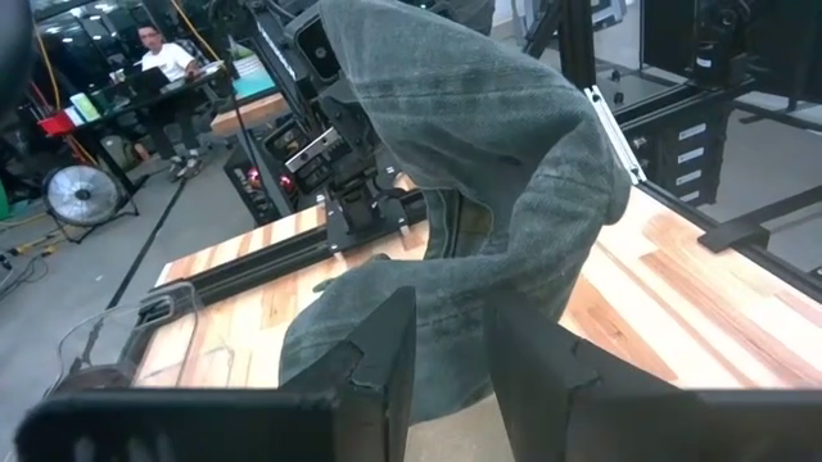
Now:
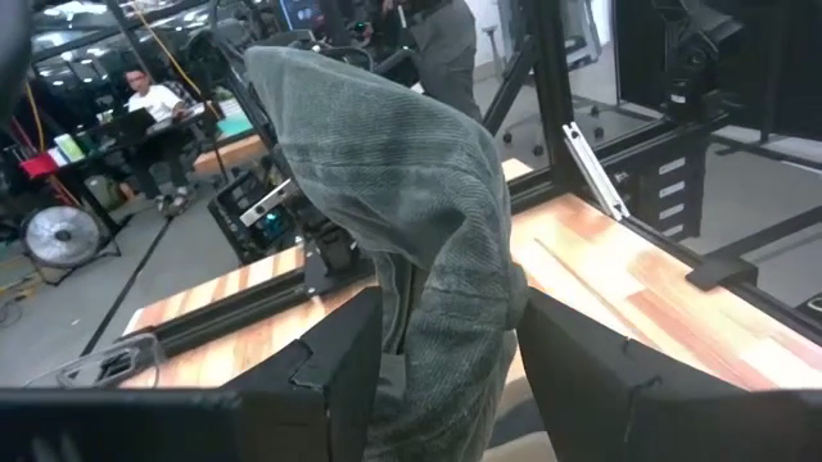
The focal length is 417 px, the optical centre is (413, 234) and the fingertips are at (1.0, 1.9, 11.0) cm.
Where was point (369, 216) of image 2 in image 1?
[440, 146]
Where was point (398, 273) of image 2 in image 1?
[449, 211]
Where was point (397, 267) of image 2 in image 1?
[448, 205]
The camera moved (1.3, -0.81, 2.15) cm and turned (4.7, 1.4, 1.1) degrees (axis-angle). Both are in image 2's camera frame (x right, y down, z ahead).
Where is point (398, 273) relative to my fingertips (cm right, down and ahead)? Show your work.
Match in image 1: (449, 211)
Lens distortion: small
Corrected for the turn = (449, 211) rotated by (-4.7, -1.4, -1.1) degrees = (439, 245)
Shift in x = 439 - 398 = 41 px
Pixels from centre = 439 - 413 = 26 px
Depth = (focal length * move right - pixels from centre * move ahead) / shift = (417 * 1.3 - 26 * 2.15) / 41 = (542.1 - 55.9) / 41 = 486.2 / 41 = 11.9 cm
Right of the camera = (x - centre x) * depth / focal length = (398 - 413) * 11.9 / 417 = -0.4 cm
Down from the camera = (y - centre y) * depth / focal length = (273 - 234) * 11.9 / 417 = 1.1 cm
Offset = (right, down, depth) - fingertips = (-0.4, 1.1, 11.9) - (1.0, 1.9, 11.0) = (-1.4, -0.8, 0.9) cm
If I closed now, would that point be between the fingertips? maybe
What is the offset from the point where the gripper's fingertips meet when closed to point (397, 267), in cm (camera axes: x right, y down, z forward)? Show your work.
Match in image 1: (448, 205)
Lens distortion: small
Corrected for the turn = (448, 205) rotated by (-4.7, -1.4, -1.1) degrees = (437, 239)
Shift in x = 437 - 397 = 40 px
Pixels from centre = 437 - 413 = 24 px
Depth = (focal length * move right - pixels from centre * move ahead) / shift = (417 * 1.3 - 24 * 2.15) / 40 = (542.1 - 51.6) / 40 = 490.5 / 40 = 12.3 cm
Right of the camera = (x - centre x) * depth / focal length = (397 - 413) * 12.3 / 417 = -0.5 cm
Down from the camera = (y - centre y) * depth / focal length = (267 - 234) * 12.3 / 417 = 1.0 cm
Offset = (right, down, depth) - fingertips = (-0.5, 1.0, 12.3) - (1.0, 1.9, 11.0) = (-1.5, -0.9, 1.3) cm
If I closed now, would that point be between the fingertips? maybe
